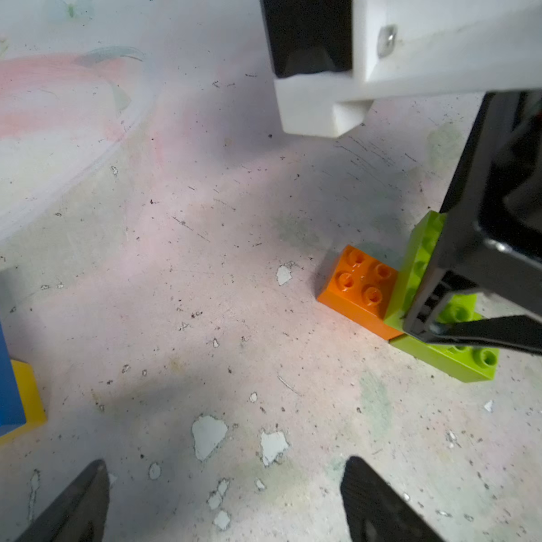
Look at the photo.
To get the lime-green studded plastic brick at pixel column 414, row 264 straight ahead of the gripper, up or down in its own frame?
up

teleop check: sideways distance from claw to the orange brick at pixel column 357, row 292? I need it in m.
0.074 metres to the right

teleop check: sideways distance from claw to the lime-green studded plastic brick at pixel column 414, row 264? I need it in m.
0.095 metres to the right

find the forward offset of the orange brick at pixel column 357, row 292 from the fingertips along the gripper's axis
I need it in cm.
approximately 8.9 centimetres

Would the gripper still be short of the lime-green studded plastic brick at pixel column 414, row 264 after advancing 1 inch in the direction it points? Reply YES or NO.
YES

